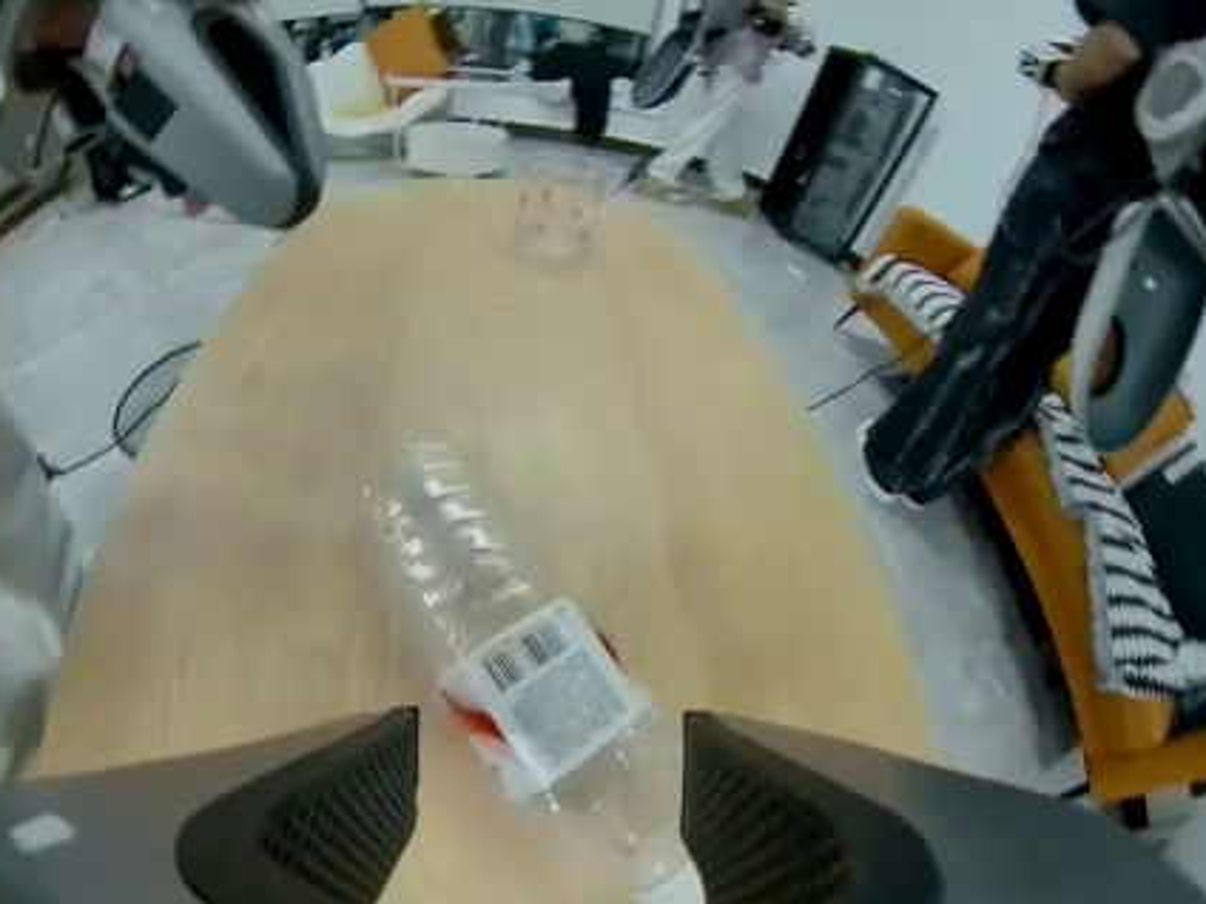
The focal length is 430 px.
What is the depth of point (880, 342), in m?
1.46
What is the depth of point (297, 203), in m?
0.12
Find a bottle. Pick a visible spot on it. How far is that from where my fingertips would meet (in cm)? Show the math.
Where the fingertips would meet: pixel (524, 707), depth ≈ 10.7 cm
Bottle: pixel (544, 700), depth ≈ 13.6 cm
Ahead = object depth - fingertip depth = 13.6 - 10.7 = 2.9 cm
Right of the fingertips ≈ 0.5 cm
Down from the fingertips ≈ 1.2 cm
Straight-line distance = sqrt(ahead^2 + right^2 + down^2) = sqrt(2.9^2 + 0.5^2 + 1.2^2) = 3.2 cm
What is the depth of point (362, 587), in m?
0.20
